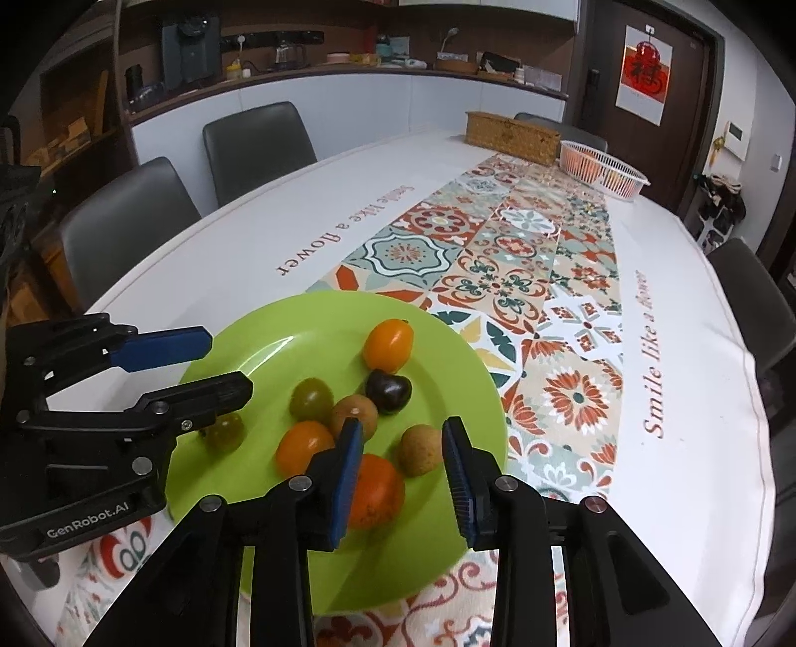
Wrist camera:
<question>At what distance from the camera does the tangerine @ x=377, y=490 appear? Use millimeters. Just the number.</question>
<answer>128</answer>
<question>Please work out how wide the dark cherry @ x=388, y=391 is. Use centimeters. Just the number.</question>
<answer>2.8</answer>
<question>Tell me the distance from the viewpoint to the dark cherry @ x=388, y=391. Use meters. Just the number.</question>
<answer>0.177</answer>
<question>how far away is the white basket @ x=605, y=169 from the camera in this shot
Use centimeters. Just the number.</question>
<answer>54.7</answer>
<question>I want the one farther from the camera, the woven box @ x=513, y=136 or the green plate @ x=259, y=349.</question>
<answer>woven box</answer>
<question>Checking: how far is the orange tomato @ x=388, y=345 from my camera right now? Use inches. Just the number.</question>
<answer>7.4</answer>
